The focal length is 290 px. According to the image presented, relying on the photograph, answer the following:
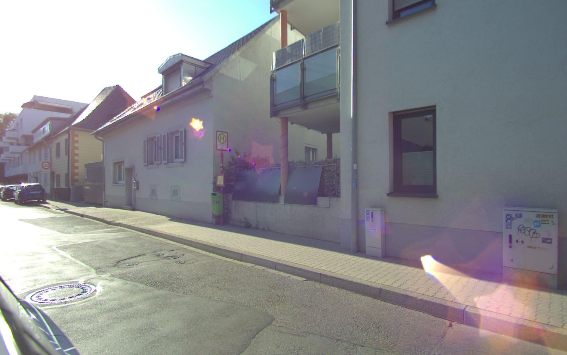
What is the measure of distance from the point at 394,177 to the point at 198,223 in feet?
22.1

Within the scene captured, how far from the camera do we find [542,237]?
155 inches

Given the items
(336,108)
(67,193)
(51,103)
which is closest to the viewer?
(336,108)

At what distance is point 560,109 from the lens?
4062 mm

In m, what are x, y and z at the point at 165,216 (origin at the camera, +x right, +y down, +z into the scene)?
(-4.67, 1.58, 12.15)

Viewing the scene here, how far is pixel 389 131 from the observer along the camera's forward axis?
567 cm

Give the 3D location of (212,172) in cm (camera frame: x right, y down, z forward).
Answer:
(-231, -14, 1016)

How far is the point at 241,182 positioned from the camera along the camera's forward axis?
9.61 metres

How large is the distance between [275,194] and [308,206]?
4.11ft

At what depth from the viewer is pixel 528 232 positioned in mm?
4040

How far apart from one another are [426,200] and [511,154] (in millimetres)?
1381

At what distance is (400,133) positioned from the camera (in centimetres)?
570

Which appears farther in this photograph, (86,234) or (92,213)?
(92,213)

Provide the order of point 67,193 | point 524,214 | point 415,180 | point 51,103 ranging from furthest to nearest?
point 51,103, point 67,193, point 415,180, point 524,214

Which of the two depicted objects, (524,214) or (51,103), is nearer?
(524,214)

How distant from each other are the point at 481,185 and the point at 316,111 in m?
4.25

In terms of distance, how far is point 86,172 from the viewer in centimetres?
2267

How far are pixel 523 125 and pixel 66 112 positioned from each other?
62588 millimetres

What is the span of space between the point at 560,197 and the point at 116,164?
764 inches

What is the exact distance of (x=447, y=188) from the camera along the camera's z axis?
4.97 m

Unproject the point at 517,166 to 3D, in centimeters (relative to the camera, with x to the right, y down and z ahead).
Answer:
(355, -14, 438)

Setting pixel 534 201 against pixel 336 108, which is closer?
pixel 534 201

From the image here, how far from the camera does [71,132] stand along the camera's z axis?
25.2m
